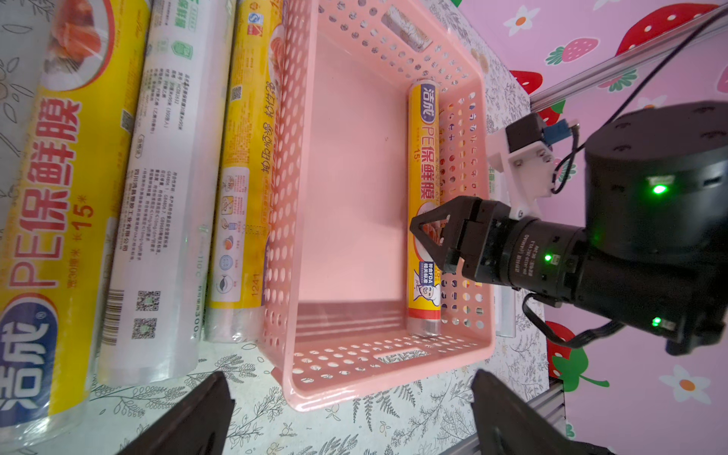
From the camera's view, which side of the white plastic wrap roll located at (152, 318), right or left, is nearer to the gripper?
right

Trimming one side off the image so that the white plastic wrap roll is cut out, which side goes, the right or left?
left

